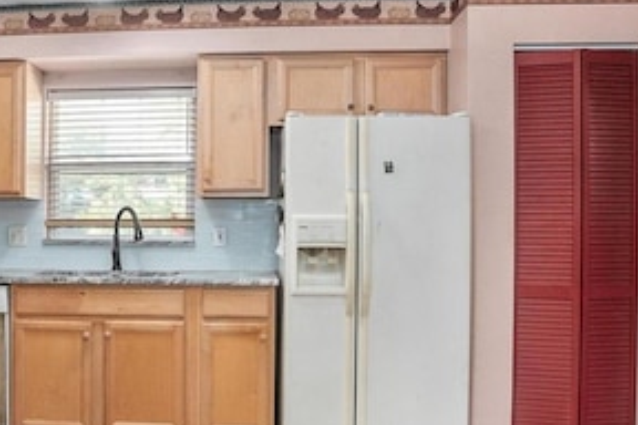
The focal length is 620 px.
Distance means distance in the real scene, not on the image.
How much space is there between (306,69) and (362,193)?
88cm

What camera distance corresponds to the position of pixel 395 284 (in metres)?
3.06

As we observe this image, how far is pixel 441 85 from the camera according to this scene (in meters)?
3.61

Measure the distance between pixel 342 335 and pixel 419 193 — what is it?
0.76 m

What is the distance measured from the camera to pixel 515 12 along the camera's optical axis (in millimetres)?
3344

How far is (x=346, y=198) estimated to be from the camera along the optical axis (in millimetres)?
3031

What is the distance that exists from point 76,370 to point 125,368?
260mm

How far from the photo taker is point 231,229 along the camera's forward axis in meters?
3.64

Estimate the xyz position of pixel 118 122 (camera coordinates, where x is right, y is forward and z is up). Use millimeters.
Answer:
(-1257, 3675, 559)

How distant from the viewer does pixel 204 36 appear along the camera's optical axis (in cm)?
347

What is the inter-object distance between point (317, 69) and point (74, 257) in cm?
181

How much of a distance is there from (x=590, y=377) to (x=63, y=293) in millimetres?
2619

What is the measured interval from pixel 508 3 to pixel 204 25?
5.08 feet

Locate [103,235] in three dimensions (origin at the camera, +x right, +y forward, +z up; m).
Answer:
(-1.34, 3.61, -0.14)

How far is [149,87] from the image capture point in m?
3.68

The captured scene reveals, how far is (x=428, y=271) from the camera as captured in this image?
3.09 metres

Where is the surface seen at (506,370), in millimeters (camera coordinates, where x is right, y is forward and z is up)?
(867, 3249, -781)

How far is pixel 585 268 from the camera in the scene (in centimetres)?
327
